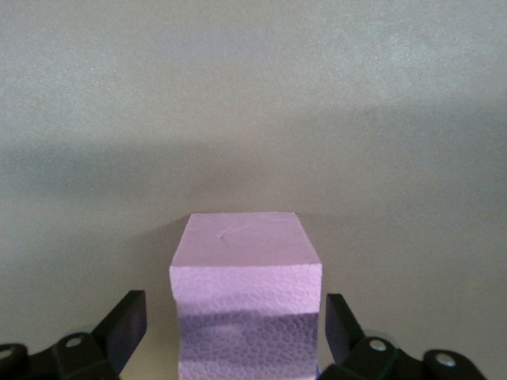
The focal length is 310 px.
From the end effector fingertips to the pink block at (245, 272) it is 2.2 in.
